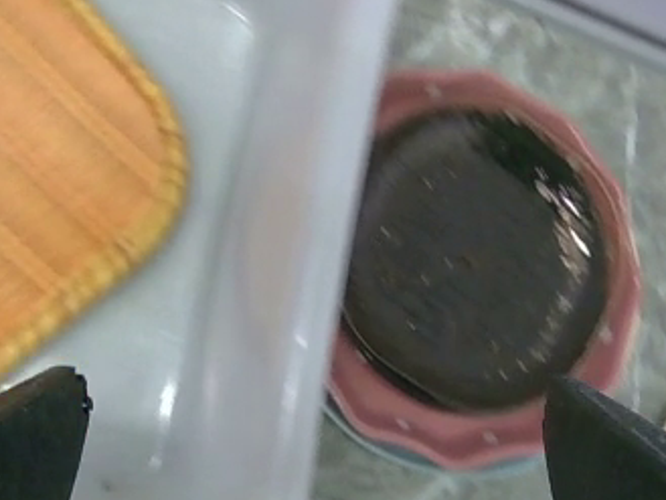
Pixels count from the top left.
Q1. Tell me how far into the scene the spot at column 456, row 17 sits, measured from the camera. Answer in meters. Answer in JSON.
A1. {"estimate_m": 0.448}

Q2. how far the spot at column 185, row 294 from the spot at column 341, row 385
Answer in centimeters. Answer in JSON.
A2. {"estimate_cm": 8.4}

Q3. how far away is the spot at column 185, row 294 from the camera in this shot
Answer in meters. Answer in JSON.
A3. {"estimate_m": 0.369}

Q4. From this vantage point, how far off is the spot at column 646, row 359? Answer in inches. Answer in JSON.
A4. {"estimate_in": 17.5}

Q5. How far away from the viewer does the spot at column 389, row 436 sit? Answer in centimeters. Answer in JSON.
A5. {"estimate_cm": 35.7}

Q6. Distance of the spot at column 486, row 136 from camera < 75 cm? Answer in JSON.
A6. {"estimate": true}

